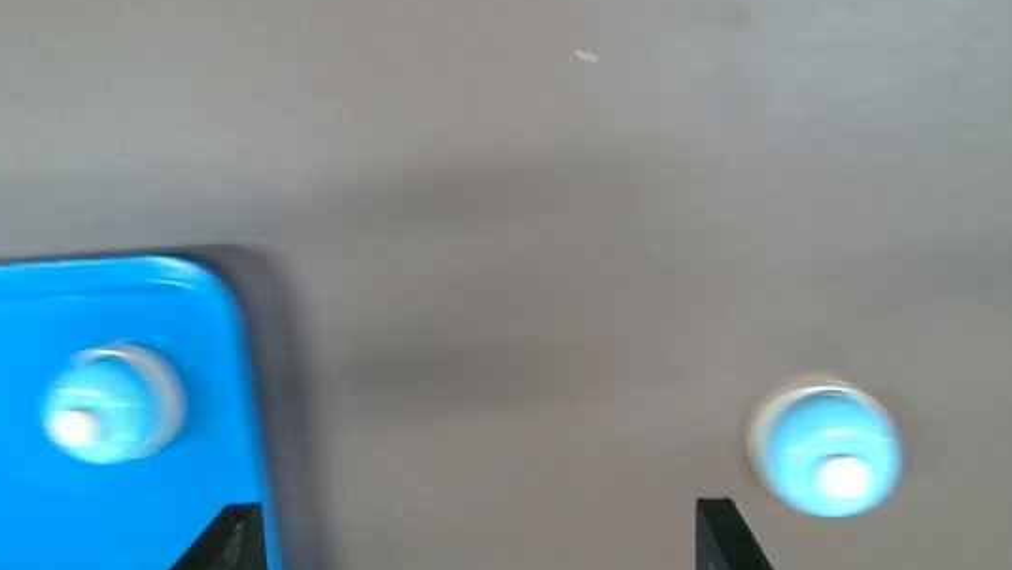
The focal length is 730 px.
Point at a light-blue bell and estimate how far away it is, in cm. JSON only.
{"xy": [825, 449], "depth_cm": 32.7}
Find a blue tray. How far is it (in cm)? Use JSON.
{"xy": [34, 302], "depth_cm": 40.8}
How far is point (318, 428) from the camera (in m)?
0.40
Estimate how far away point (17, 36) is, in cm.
38.4
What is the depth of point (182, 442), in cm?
41.3
